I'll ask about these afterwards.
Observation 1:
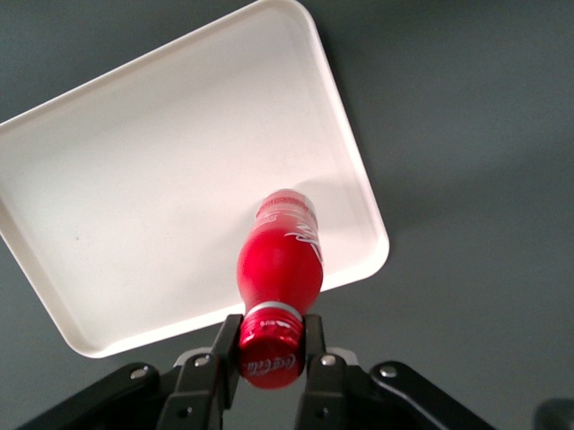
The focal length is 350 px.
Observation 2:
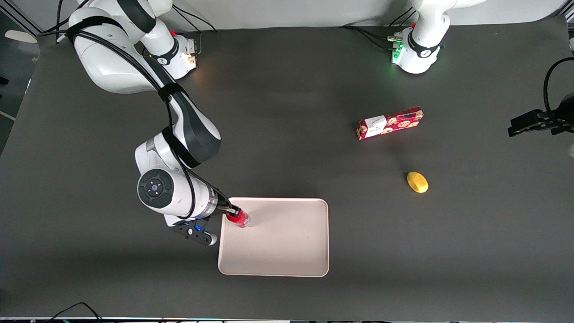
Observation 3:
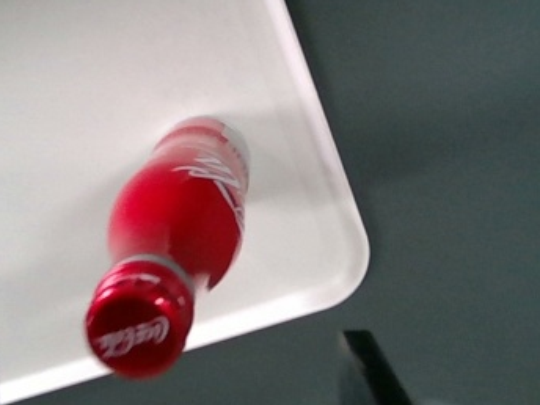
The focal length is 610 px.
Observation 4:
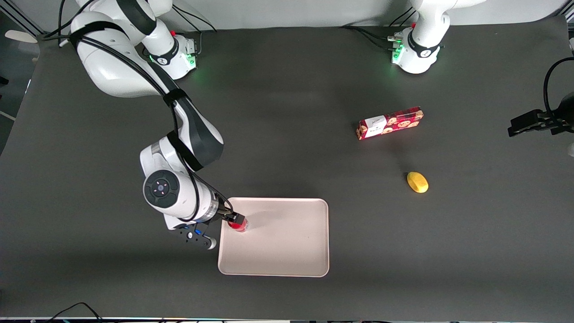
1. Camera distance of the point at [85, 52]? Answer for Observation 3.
about 288 mm
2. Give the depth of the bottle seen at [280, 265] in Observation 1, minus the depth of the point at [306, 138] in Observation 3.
-141 mm
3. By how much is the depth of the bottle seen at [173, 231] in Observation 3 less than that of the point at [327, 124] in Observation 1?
112 mm
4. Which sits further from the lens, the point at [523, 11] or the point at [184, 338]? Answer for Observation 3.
the point at [523, 11]
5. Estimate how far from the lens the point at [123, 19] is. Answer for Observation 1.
about 290 mm
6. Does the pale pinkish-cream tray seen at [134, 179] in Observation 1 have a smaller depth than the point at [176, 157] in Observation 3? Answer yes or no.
no
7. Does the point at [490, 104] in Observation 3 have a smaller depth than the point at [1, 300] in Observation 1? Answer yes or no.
yes
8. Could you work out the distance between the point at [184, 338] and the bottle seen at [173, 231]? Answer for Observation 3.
about 38 mm
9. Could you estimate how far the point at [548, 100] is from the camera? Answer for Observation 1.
about 283 mm
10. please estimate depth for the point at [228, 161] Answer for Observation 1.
about 314 mm
